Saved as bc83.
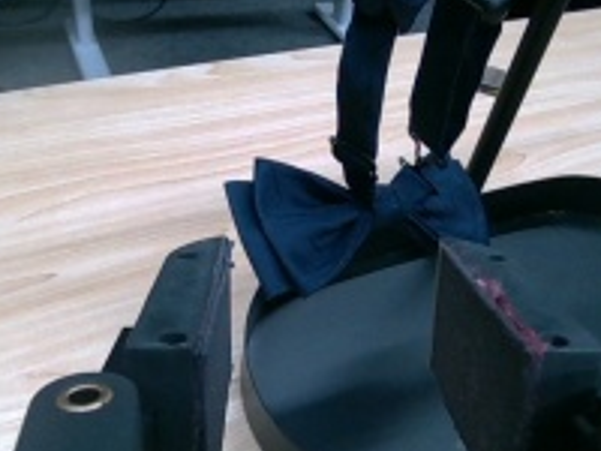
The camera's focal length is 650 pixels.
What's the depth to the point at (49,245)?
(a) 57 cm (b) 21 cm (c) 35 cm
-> c
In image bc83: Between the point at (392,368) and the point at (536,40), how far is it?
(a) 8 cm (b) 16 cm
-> b
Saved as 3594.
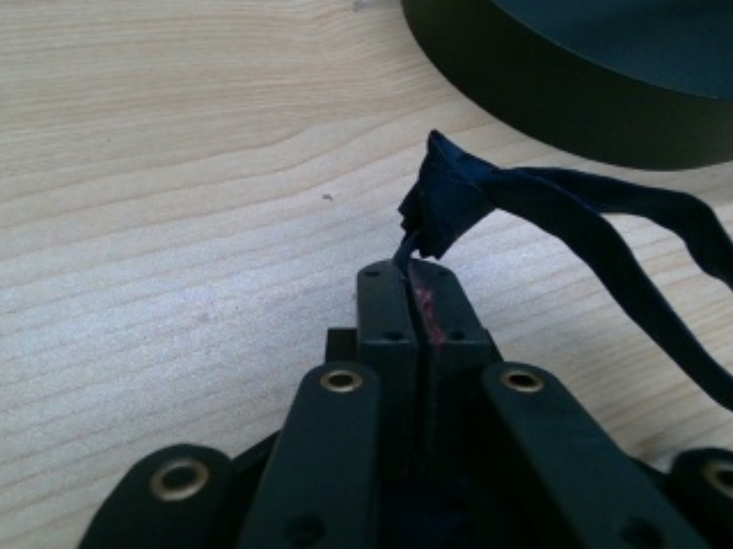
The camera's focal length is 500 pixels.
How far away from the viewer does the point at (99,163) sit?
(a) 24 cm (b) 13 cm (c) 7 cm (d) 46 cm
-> b
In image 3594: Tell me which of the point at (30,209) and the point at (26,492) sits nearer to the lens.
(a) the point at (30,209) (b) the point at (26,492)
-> b
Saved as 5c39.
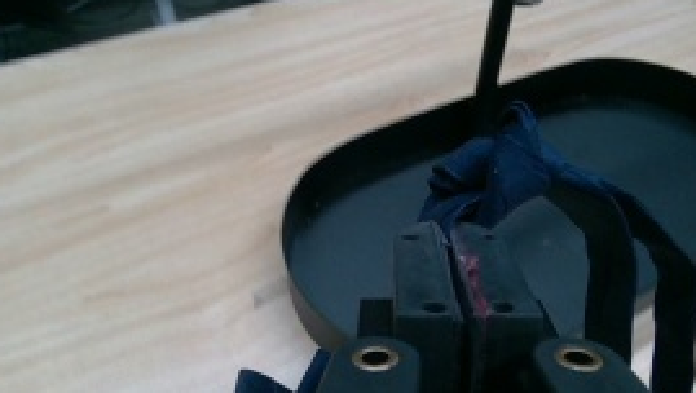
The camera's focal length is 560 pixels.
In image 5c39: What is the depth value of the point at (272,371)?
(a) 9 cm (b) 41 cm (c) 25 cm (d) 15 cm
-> c
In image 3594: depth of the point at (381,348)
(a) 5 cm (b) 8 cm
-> b
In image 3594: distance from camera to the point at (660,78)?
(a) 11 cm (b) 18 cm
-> b
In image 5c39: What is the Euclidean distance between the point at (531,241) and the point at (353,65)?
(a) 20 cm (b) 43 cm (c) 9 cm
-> a
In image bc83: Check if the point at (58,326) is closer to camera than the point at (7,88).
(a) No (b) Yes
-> b
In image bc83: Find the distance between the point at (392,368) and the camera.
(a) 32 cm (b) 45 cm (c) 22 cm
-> a
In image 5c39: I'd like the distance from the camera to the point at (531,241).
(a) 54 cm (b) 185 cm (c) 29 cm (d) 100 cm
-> c
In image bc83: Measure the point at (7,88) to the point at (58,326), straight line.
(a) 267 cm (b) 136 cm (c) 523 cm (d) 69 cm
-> b
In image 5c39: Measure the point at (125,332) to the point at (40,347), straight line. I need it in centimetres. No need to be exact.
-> 4 cm.
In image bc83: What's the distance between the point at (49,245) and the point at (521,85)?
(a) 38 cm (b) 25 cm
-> b
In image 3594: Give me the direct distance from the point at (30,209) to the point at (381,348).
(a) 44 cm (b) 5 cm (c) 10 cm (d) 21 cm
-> c
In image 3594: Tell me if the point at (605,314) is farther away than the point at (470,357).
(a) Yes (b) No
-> a
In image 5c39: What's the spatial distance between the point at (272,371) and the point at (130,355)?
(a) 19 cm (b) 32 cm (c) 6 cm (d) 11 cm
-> c
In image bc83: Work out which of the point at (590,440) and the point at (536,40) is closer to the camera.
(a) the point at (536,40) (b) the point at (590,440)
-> b
